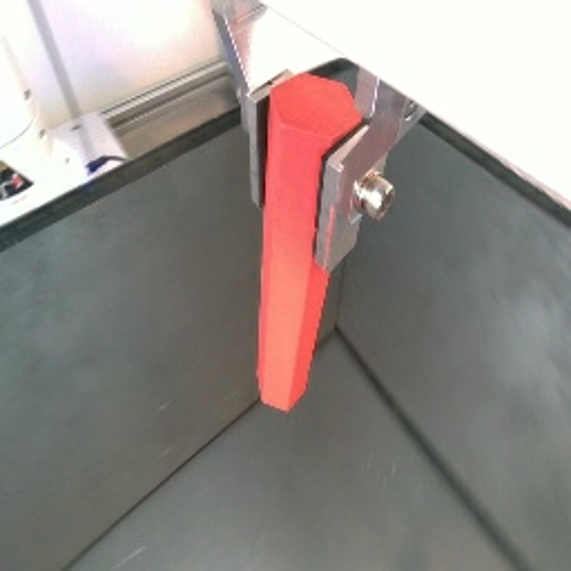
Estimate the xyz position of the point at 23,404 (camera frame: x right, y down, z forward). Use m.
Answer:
(-0.214, 0.073, 0.290)

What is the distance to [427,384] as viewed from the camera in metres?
0.360

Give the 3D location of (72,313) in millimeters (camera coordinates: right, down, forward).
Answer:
(-180, 17, 303)

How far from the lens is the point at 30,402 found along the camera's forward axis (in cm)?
29.2

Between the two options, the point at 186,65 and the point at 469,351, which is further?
the point at 186,65

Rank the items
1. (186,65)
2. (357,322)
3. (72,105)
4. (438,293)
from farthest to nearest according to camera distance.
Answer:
1. (186,65)
2. (72,105)
3. (357,322)
4. (438,293)

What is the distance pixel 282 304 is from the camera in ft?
0.538

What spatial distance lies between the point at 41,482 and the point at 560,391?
45.3cm

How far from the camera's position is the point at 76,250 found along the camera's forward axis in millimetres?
302

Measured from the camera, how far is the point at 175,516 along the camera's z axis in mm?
334

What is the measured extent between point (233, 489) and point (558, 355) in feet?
1.024

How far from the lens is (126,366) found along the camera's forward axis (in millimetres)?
323

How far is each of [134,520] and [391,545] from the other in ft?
0.798

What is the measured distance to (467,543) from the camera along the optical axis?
320 mm

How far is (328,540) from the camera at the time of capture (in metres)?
0.323

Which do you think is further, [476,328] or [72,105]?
[72,105]

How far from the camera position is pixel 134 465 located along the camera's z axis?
331mm

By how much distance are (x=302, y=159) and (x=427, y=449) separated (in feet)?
1.056

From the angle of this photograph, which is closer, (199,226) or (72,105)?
(199,226)

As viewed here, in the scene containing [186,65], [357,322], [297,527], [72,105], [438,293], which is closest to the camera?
[297,527]

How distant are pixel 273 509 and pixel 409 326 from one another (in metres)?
0.199

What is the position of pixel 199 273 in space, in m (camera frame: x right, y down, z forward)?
(-0.079, -0.011, 0.349)

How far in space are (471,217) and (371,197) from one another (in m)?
0.296
